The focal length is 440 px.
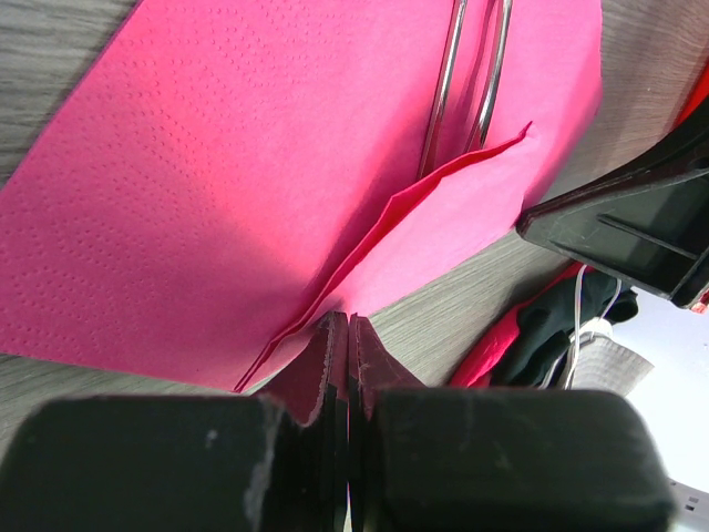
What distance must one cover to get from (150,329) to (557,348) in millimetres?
273

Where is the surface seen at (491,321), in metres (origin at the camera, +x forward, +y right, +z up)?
(0.279, 0.087, -0.034)

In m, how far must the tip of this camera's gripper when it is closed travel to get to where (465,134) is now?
0.079

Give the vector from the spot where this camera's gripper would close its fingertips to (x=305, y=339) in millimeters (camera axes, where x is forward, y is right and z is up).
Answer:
(-7, -13, -5)

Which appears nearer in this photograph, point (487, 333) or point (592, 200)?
point (592, 200)

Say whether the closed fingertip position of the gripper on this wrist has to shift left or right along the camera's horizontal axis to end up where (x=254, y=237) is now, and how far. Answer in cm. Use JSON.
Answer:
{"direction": "left", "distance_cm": 2.2}

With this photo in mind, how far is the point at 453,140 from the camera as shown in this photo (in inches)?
5.95

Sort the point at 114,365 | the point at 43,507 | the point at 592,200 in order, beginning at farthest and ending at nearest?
the point at 592,200 → the point at 114,365 → the point at 43,507

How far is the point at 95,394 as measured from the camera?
0.101m

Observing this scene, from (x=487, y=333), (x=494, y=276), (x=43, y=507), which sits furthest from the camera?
(x=487, y=333)

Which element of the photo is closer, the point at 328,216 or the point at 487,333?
the point at 328,216

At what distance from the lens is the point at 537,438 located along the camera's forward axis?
3.2 centimetres

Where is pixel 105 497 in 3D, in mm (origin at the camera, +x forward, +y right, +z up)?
(29, -17, -16)

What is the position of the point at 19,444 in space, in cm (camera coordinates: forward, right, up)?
(3.2, -2.5, -1.3)

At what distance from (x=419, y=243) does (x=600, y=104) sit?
0.531 feet

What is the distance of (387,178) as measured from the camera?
0.137 metres

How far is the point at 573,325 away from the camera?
0.998 ft

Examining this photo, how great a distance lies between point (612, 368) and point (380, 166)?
1.260 feet

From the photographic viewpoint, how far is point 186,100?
83 millimetres

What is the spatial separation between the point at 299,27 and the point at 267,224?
0.150 ft

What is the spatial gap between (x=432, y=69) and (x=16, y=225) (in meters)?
0.110

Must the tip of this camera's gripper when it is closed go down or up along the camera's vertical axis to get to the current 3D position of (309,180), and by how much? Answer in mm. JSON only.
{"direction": "up", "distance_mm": 41}

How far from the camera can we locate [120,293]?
9.1cm

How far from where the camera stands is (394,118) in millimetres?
126

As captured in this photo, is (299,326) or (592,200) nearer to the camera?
(299,326)

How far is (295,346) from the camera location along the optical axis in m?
0.140

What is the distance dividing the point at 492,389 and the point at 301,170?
3.44 inches
